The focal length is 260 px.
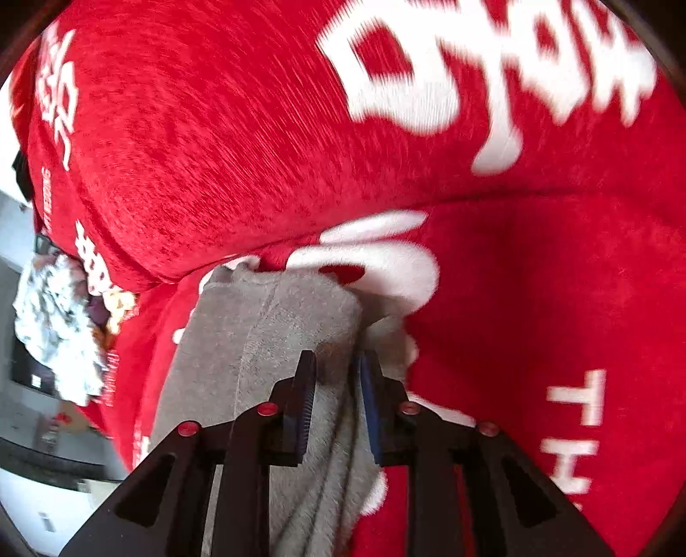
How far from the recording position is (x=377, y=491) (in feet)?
0.366

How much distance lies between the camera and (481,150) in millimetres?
106

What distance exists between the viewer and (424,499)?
4.2 centimetres

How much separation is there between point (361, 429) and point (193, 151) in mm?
201

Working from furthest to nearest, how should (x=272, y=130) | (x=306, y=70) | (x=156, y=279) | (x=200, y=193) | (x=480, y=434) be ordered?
(x=156, y=279), (x=200, y=193), (x=272, y=130), (x=306, y=70), (x=480, y=434)

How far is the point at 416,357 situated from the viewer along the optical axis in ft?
0.460

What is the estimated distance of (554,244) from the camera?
117mm

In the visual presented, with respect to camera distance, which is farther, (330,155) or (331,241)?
(331,241)

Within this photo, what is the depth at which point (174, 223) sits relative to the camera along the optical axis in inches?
8.77

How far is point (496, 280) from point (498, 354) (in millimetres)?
43

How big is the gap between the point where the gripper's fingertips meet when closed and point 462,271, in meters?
0.091

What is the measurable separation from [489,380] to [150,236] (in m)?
0.349

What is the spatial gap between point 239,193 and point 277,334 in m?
0.105

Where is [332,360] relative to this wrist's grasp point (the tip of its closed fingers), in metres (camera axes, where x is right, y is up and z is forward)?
(-0.003, 0.002, 0.002)

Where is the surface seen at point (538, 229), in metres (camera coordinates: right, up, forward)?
(0.126, 0.039, 0.126)

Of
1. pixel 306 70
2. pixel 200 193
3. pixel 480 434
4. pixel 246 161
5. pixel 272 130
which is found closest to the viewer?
pixel 480 434

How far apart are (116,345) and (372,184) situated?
2.630 ft

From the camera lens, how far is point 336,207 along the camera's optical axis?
0.180 meters

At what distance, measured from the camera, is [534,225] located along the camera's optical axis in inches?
5.04

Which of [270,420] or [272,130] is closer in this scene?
[270,420]

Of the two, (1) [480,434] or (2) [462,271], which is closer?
(1) [480,434]

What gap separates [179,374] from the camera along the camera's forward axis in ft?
0.648

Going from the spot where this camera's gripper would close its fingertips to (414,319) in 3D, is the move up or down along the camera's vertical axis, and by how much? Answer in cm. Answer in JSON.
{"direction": "up", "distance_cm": 2.0}

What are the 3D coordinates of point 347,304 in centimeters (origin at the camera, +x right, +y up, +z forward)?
(0.6, -0.7, 14.3)

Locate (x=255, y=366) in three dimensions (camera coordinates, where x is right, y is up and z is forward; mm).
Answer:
(-49, -45, 149)

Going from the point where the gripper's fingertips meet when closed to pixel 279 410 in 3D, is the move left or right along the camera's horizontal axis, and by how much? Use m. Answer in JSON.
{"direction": "left", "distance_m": 0.019}

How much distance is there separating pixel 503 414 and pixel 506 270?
0.264 ft
